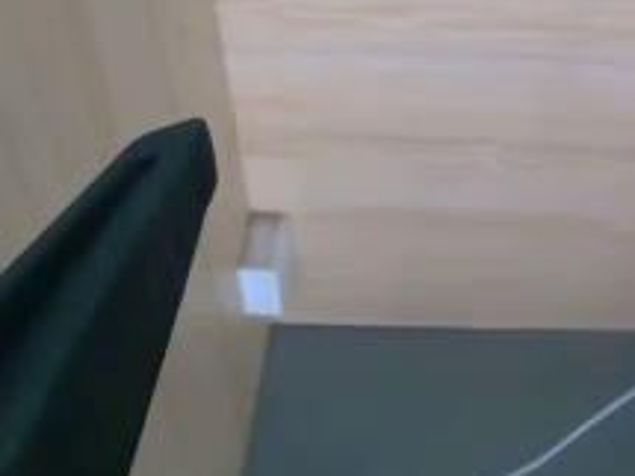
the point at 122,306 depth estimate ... 11.0 centimeters
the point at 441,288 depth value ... 114.9 centimeters
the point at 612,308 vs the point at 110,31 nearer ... The point at 110,31
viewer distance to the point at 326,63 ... 92.9 centimeters
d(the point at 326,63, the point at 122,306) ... 83.6 centimeters
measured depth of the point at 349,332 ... 120.7 centimeters
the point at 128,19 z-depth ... 67.7 centimeters
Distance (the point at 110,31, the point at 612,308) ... 72.4 centimeters
